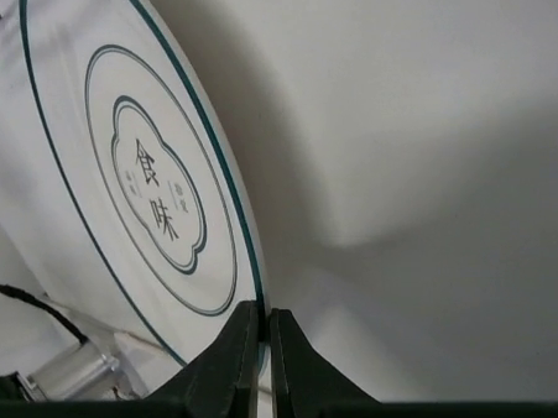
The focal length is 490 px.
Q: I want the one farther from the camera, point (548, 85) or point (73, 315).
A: Point (73, 315).
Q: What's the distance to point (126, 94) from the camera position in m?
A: Roughly 0.194 m.
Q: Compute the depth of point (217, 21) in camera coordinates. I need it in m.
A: Roughly 0.133 m.
